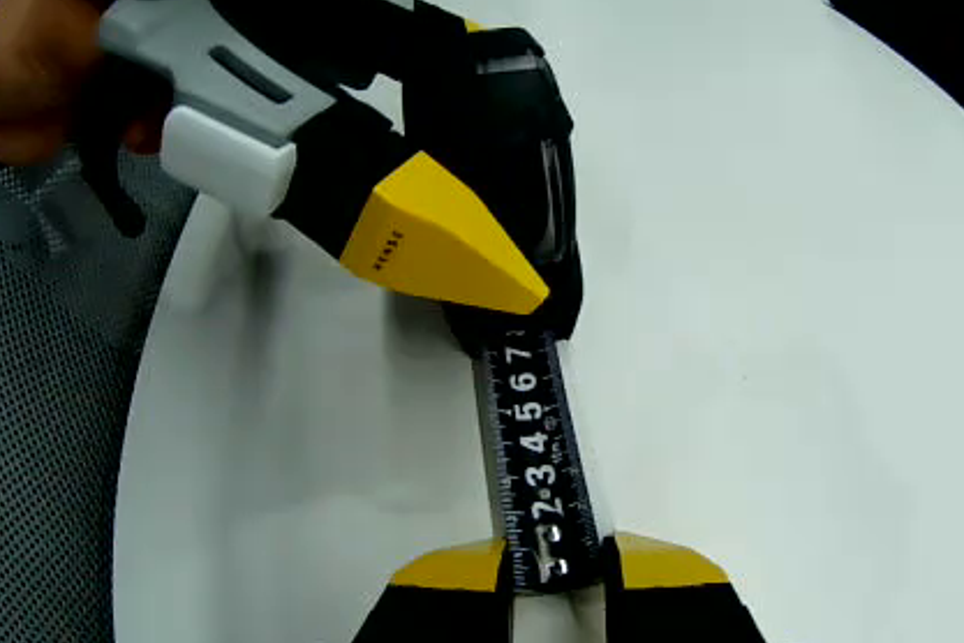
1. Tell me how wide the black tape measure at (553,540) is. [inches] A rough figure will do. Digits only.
1
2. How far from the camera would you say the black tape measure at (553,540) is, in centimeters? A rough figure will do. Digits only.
11
